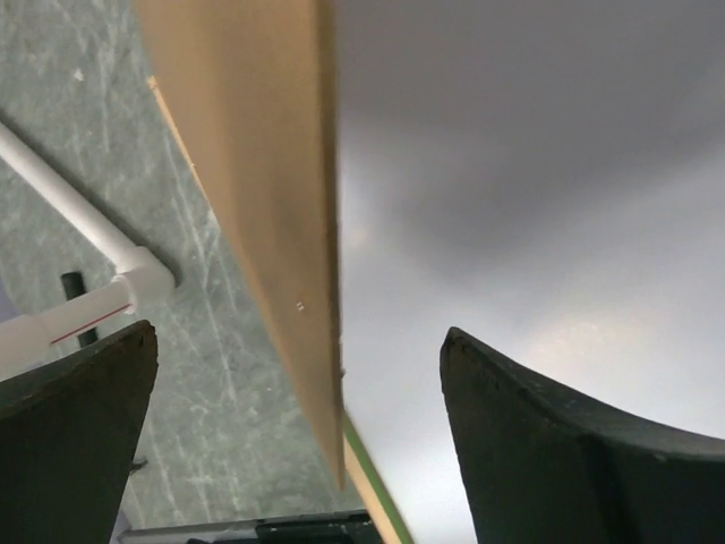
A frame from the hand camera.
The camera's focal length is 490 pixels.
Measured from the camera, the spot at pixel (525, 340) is 28.9 cm away.
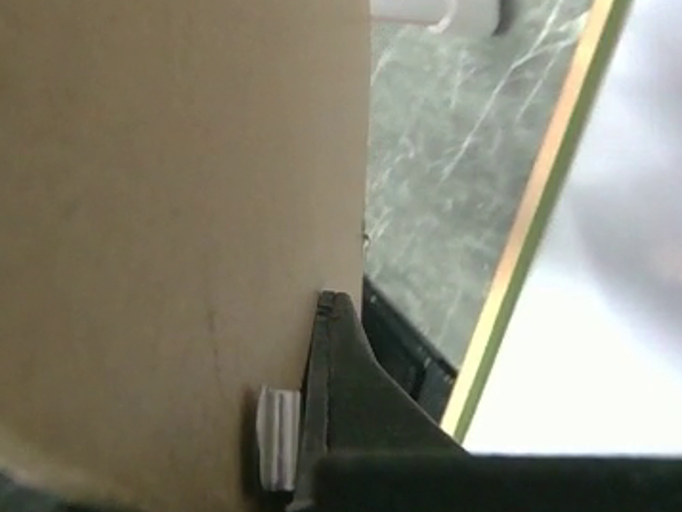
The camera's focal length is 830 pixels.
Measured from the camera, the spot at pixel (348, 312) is 12.7 cm away.
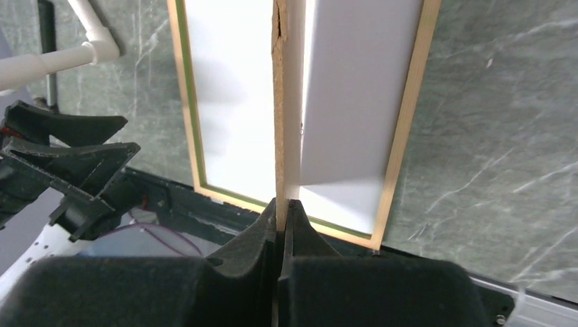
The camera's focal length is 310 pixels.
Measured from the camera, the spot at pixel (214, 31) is 42.1 cm away.
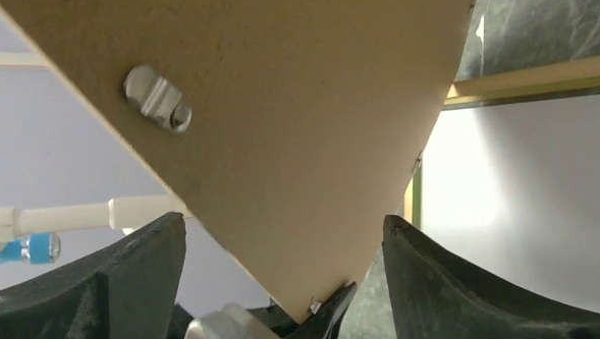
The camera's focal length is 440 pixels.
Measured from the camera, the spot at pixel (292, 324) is 25.9 cm away.
